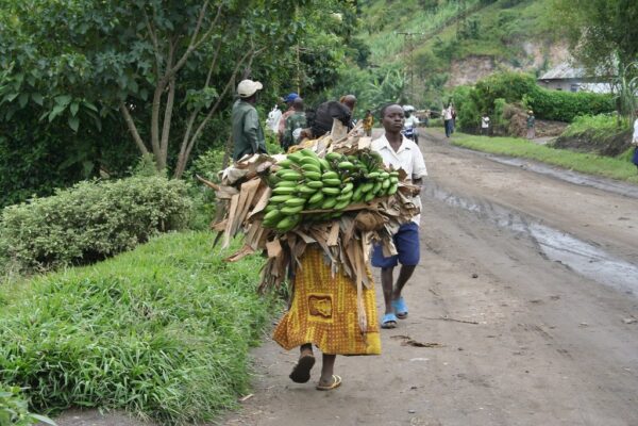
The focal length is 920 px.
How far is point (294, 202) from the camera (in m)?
5.953
